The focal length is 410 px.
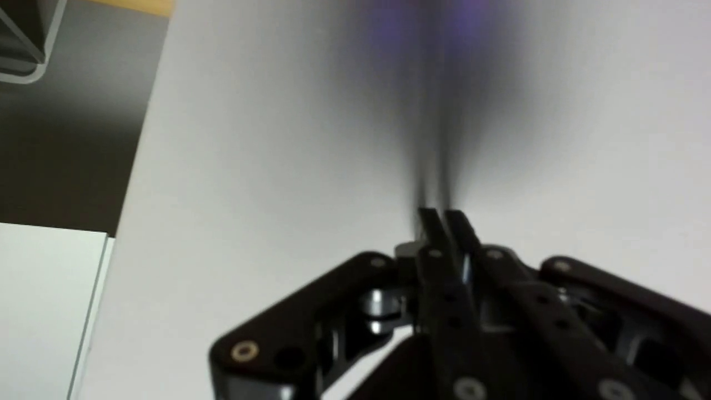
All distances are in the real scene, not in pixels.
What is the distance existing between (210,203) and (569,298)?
0.476ft

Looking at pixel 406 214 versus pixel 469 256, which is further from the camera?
pixel 406 214

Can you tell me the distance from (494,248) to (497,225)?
7.2cm

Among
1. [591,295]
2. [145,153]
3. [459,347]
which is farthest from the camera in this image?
[145,153]

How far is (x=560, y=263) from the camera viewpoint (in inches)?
4.77

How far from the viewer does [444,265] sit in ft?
0.394

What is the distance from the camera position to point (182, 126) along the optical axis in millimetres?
180

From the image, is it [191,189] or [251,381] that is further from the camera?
[191,189]

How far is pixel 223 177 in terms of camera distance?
0.600 ft

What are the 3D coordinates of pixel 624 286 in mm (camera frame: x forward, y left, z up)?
(110, -72, -23)

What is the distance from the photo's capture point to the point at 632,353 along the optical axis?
0.336 ft

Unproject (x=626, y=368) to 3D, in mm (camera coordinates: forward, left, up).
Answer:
(74, -49, -30)

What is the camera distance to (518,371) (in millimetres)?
83

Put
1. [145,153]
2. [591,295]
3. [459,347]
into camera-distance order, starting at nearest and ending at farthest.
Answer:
[459,347]
[591,295]
[145,153]

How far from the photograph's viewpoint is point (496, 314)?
0.111 meters

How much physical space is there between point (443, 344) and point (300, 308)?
3.6 cm

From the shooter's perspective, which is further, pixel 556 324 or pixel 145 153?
pixel 145 153

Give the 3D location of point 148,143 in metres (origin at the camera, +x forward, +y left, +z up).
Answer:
(0.179, 0.092, 0.026)

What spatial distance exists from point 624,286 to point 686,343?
2.0 cm

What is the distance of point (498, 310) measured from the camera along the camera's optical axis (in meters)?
0.109

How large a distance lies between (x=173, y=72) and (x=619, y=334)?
0.189 meters

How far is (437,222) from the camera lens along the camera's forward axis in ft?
0.504

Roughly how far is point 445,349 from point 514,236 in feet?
0.446
